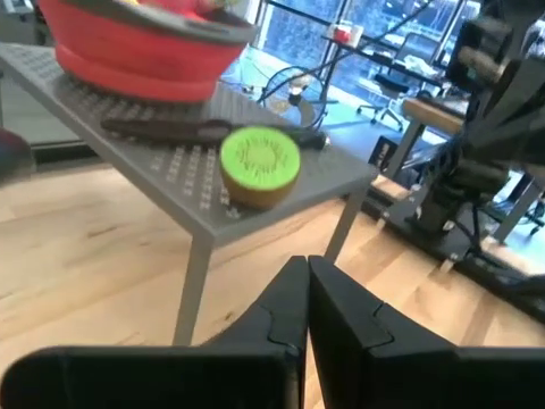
Point column 396, row 57 — depth? Reply in plain English. About 3.830 m.
Point column 348, row 280 — depth? Reply in plain English. About 0.086 m.
Point column 485, row 189 — depth? Reply in plain English. About 0.469 m.
Point column 432, row 75 — depth? Reply in plain English. About 3.518 m.
Point column 450, row 330 — depth? Reply in plain English. About 0.395 m.
Point column 361, row 244 — depth? Reply in plain English. About 0.493 m.
Estimate how far from the lens point column 341, row 92 is. Reply in plain English. Somewhere near 4.381 m.
Point column 341, row 92 to point column 485, row 189, how far? Reply in plain English. Estimated: 4.161 m.
